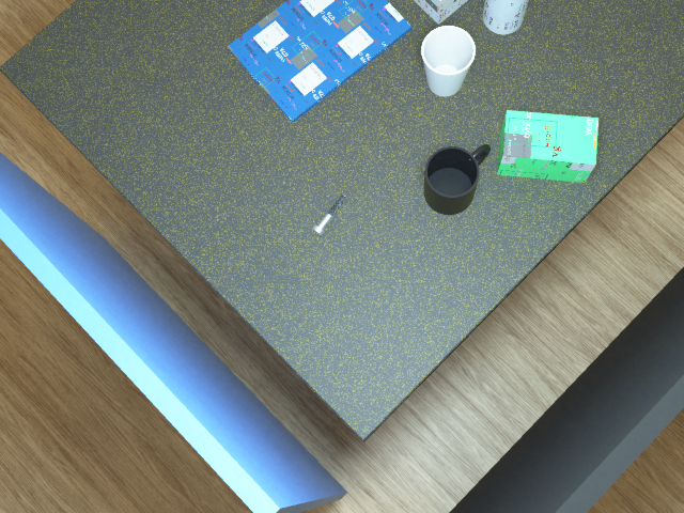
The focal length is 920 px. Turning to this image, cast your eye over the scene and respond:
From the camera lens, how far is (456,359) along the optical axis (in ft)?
6.622

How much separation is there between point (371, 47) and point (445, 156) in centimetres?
22.0

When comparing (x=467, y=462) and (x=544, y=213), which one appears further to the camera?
(x=467, y=462)

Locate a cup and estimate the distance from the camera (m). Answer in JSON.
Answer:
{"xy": [447, 58], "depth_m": 1.342}

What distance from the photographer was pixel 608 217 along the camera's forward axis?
6.803 feet

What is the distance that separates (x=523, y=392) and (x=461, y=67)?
0.896m

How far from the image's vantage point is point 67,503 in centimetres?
199.6

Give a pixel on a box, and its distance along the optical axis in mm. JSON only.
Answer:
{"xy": [547, 146], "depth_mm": 1239}

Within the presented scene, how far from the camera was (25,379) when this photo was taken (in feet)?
6.780

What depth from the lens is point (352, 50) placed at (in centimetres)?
136.7

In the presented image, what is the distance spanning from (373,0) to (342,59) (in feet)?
0.348

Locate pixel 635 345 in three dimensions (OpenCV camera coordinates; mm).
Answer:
(477, 145, 1489)

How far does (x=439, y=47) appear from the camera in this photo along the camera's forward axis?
1.314 m

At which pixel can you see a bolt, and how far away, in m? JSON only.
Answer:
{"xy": [328, 216], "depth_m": 1.304}

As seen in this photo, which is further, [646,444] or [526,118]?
[526,118]

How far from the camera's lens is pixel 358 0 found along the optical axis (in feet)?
4.548

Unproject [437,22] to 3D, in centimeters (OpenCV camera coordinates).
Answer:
(14.4, -35.1, 137.6)

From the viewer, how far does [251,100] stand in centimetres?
136.9

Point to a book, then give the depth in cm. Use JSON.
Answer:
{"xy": [315, 47], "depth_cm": 137.2}

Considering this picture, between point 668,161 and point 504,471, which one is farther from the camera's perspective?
point 668,161

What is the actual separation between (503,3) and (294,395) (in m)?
1.045
